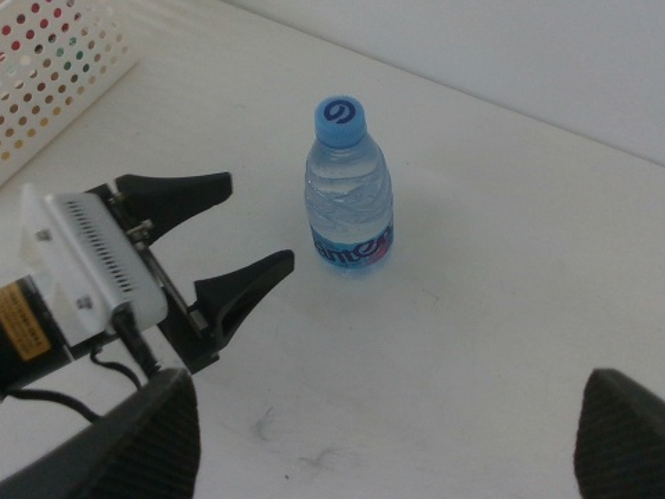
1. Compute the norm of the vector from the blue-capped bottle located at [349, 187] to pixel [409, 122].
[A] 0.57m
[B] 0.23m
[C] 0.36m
B
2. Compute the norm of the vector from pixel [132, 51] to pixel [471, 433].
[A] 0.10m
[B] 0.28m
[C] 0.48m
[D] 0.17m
C
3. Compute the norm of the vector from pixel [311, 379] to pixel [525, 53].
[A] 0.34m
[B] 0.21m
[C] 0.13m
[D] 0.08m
A
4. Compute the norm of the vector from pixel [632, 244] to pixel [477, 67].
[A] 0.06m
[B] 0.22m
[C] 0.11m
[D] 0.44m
B
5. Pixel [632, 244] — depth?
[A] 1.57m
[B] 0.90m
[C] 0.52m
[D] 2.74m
C
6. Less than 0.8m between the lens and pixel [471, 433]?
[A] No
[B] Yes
B
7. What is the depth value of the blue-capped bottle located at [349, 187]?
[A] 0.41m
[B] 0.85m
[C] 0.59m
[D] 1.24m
A
